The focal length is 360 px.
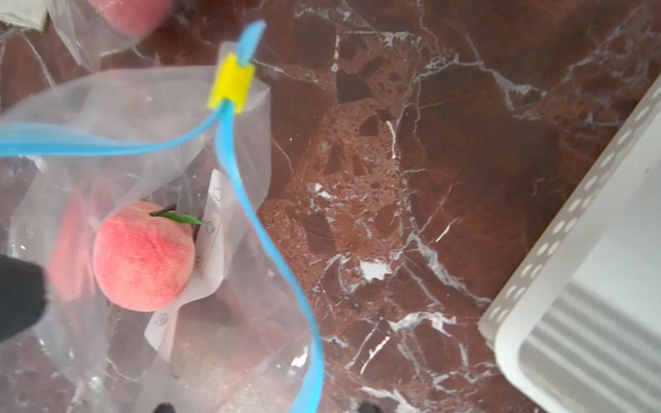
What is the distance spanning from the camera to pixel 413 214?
0.272 meters

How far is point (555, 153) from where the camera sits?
26.8cm

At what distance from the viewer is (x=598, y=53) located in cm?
27.3

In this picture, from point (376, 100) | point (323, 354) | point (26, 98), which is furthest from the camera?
point (26, 98)

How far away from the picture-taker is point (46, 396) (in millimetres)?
285

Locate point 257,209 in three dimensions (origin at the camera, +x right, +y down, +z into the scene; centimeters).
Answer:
(-6.1, 0.2, 28.4)

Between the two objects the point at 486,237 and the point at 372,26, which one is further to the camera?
the point at 372,26

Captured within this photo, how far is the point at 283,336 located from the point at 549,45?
26.5 cm

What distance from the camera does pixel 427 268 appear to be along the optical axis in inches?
10.53

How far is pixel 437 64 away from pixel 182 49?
0.213 metres

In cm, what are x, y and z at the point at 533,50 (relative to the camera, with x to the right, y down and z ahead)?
(13.3, -9.9, 27.7)

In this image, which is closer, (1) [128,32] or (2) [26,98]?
(1) [128,32]

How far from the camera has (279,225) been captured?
0.281 metres

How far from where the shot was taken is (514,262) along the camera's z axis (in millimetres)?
263

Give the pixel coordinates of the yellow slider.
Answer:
[231, 83]

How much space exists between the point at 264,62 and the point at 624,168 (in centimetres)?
23.6

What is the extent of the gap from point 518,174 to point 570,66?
0.242 ft

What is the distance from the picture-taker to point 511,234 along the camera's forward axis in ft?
0.870
